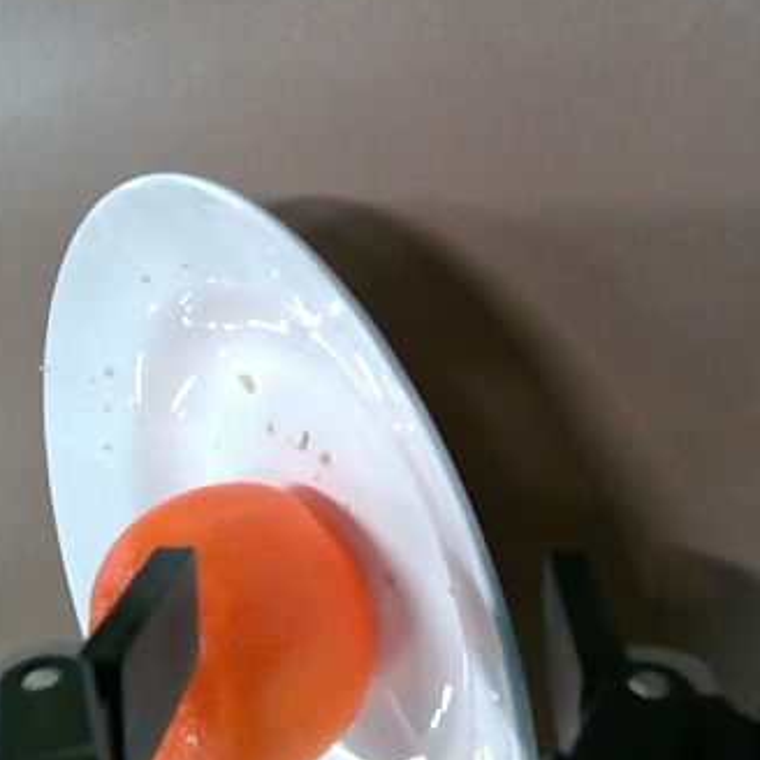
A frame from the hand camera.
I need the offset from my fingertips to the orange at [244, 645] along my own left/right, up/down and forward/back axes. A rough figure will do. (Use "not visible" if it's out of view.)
3 centimeters to the left, 2 centimeters down and 3 centimeters forward
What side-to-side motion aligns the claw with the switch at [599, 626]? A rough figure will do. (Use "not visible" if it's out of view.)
not visible
